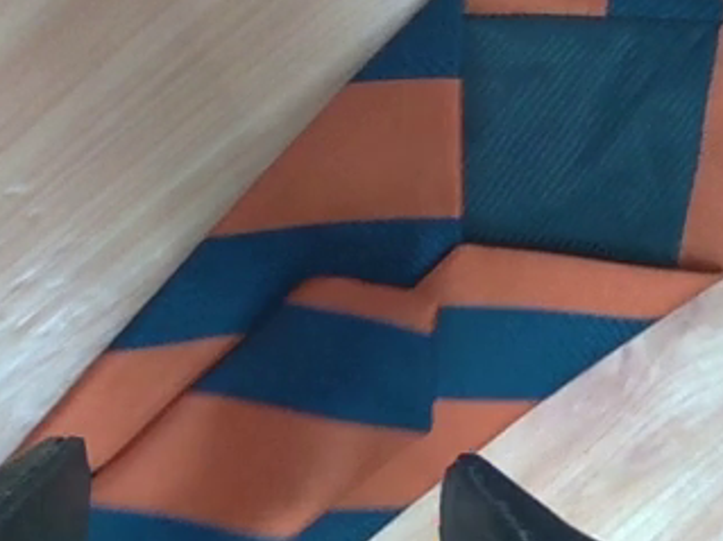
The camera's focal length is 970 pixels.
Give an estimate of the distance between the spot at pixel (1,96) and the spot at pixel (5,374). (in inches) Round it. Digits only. 2
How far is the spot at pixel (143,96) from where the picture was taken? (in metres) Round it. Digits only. 0.17
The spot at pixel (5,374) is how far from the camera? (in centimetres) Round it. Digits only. 18
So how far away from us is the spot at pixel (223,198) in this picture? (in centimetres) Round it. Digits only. 17
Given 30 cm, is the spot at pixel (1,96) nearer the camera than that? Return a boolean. true
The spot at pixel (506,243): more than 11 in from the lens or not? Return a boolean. false
